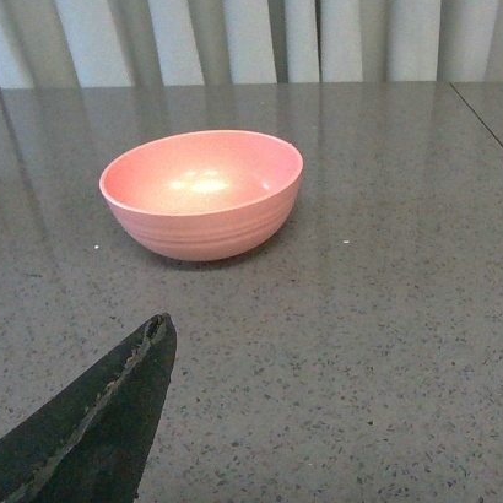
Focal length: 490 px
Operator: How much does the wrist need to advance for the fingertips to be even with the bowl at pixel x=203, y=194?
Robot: 27.1 cm
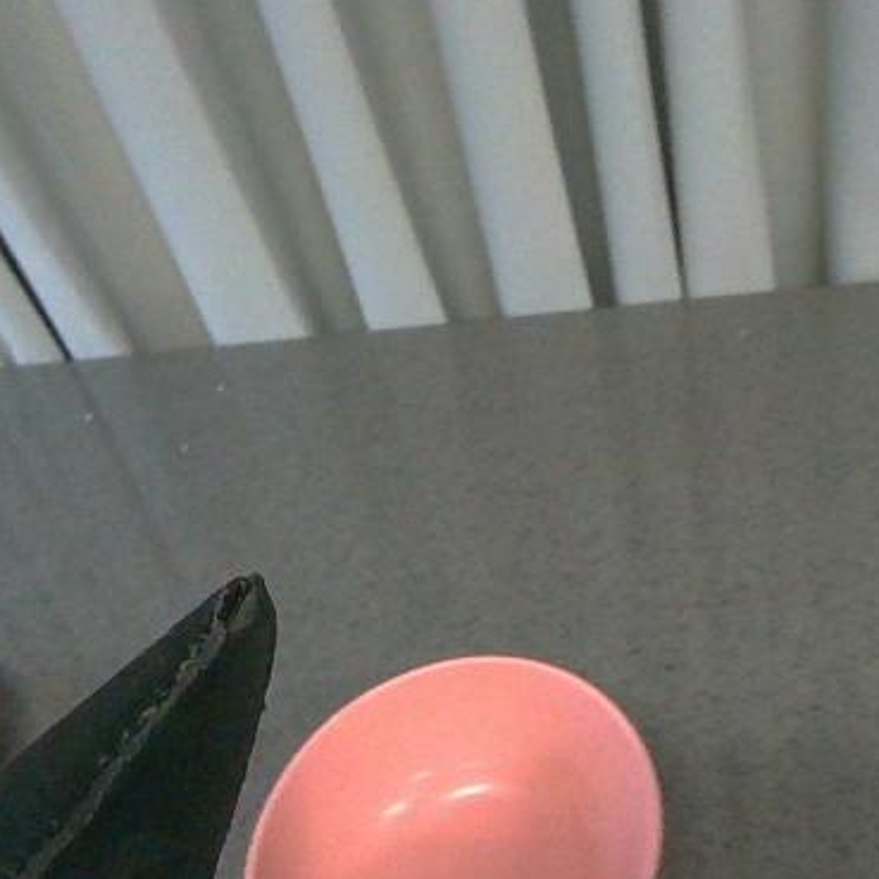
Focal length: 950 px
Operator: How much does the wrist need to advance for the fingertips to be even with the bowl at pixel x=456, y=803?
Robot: 16.0 cm
